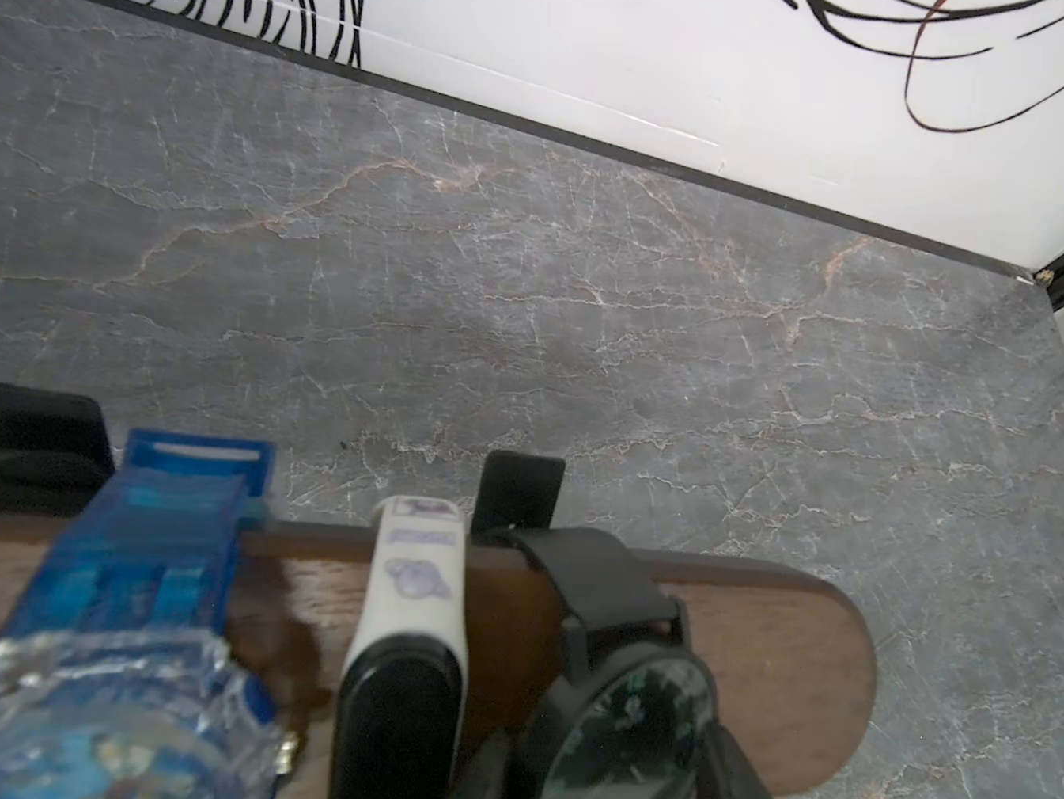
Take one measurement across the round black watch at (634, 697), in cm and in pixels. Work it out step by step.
Physical size ~ 3.0 cm
Endpoints: (537, 707), (714, 690)
Size in pixels = sqrt((714 - 537)**2 + (707 - 690)**2) = 178 px
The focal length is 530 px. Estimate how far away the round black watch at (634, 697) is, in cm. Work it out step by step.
Distance = focal length * physical size / size in pixels = 530 * 3.0 / 178 = 8.9 cm
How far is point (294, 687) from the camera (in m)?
0.088
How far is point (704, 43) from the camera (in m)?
0.347
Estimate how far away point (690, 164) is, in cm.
41.6
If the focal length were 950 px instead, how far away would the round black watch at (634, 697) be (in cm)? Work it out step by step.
Distance = focal length * physical size / size in pixels = 950 * 3.0 / 178 = 16.0 cm
